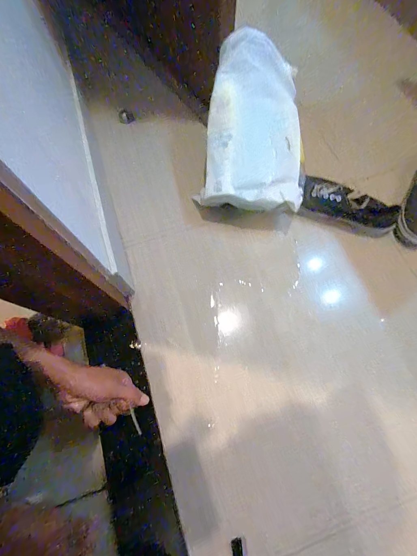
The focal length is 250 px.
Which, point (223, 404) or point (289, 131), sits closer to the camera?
point (223, 404)

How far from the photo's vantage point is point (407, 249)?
1.937 feet

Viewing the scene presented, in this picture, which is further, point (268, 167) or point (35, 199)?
point (268, 167)

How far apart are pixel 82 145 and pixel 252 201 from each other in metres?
0.321

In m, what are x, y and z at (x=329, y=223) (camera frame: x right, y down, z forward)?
(0.293, -0.133, 0.606)

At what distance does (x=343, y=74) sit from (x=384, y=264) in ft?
1.761

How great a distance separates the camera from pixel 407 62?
643mm

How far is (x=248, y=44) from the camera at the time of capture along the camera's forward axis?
1.773 feet

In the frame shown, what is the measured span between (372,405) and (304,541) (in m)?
0.295

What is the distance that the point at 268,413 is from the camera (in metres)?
0.475

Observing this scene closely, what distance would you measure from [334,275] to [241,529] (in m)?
0.545

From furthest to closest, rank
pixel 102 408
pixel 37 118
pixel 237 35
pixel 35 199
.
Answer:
pixel 237 35, pixel 102 408, pixel 37 118, pixel 35 199

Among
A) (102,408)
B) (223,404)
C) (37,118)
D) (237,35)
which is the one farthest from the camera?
(237,35)

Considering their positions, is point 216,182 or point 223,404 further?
point 216,182

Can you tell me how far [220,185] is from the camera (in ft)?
1.729

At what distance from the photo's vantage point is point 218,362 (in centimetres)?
50.2

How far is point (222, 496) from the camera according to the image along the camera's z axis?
0.426 m

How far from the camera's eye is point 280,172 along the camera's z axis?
1.739 ft

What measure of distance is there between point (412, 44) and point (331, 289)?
0.636m

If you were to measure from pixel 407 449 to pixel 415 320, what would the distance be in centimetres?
27.7

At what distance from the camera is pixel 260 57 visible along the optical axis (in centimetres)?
55.2

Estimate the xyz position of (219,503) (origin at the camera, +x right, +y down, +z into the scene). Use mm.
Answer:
(18, 378, 421)

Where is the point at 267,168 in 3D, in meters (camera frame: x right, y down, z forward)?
(0.125, -0.230, 0.528)
